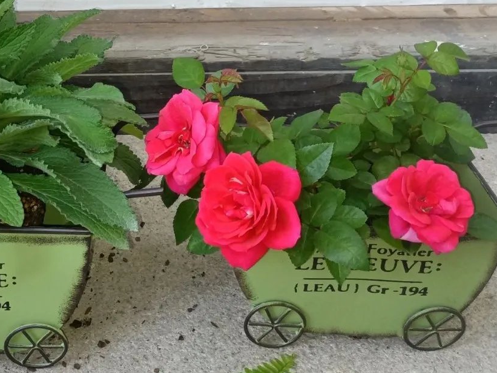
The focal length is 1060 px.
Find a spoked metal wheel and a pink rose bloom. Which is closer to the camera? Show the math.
Spoked metal wheel: at (36, 346), depth ~ 85.4 cm
Pink rose bloom: at (249, 209), depth ~ 74.8 cm
Depths: 74.8 < 85.4
Answer: pink rose bloom
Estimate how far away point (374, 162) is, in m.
0.844
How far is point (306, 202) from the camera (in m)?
0.794
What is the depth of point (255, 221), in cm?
74.5
